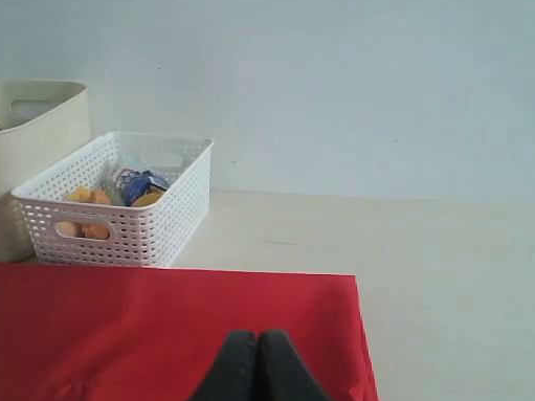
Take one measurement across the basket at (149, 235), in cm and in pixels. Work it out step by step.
Physical span ≈ 21.7 cm
Edge pixels: (12, 194), (208, 203)
Span in the image = √((208 - 12)² + (203 - 194)²) = 196 px
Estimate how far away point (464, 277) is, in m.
0.518
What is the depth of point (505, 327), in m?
0.450
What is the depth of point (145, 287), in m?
0.477
